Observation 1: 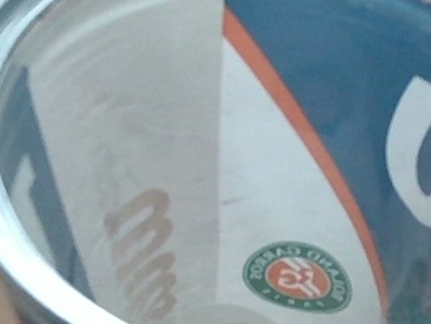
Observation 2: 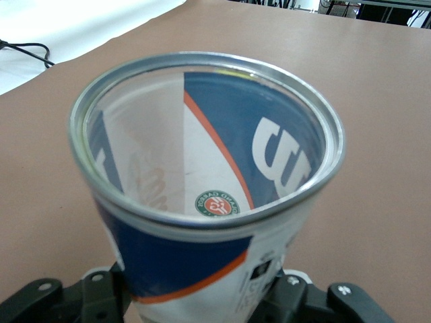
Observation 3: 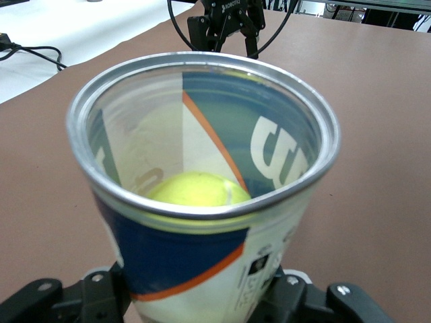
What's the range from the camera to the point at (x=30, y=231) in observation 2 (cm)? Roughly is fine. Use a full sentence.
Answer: The camera is separated from the point at (x=30, y=231) in observation 2 by 27 centimeters.
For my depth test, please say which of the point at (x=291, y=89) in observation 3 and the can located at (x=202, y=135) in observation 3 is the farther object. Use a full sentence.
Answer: Looking at the point at (x=291, y=89) in observation 3 and the can located at (x=202, y=135) in observation 3, the one further back is the can located at (x=202, y=135) in observation 3.
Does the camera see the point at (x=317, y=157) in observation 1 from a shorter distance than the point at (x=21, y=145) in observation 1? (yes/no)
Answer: no
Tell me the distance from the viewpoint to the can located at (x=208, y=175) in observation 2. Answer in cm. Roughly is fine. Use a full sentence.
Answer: The range from the camera to the can located at (x=208, y=175) in observation 2 is 17 centimeters.
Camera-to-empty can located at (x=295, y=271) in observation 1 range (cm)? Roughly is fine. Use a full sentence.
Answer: From the lens, the empty can located at (x=295, y=271) in observation 1 is about 18 centimeters away.
